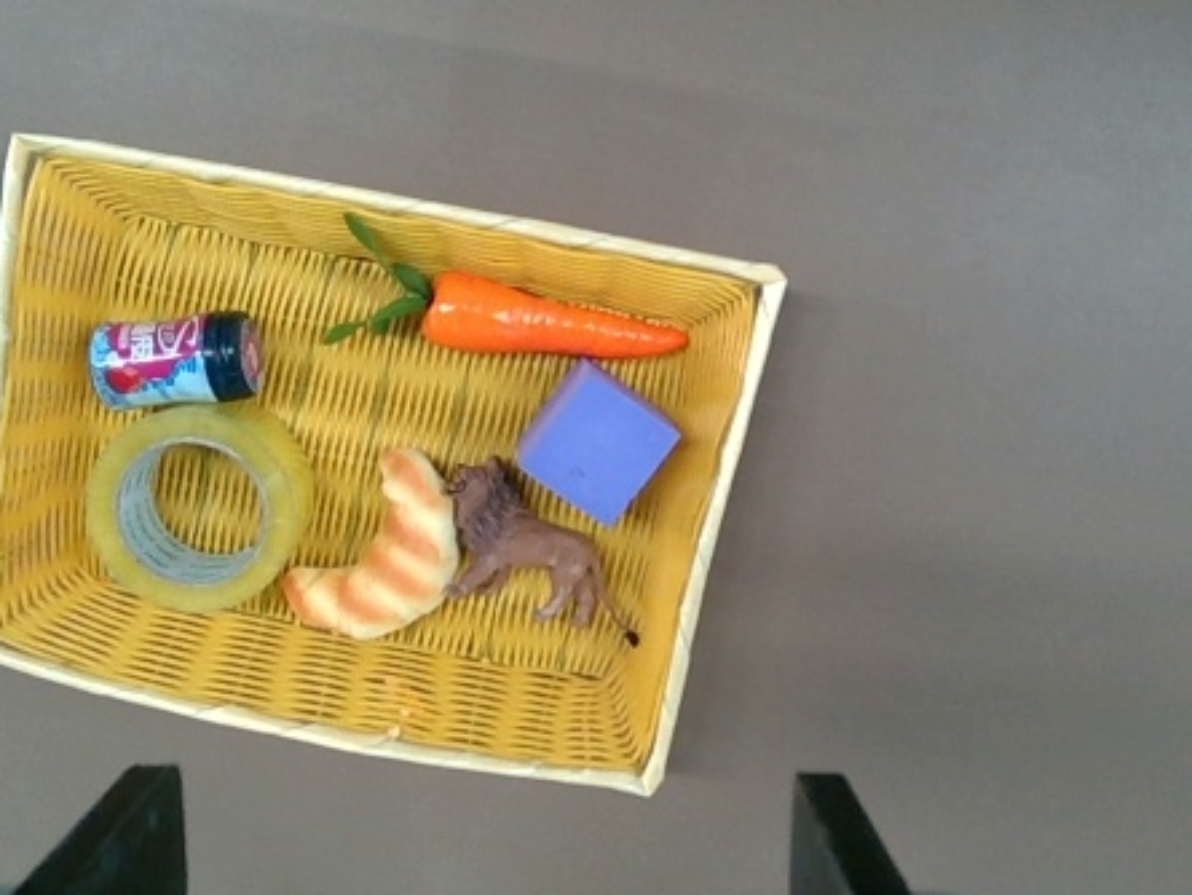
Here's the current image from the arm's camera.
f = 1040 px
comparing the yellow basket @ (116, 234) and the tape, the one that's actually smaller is the tape.
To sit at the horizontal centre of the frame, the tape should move right.
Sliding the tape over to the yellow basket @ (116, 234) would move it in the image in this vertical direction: up.
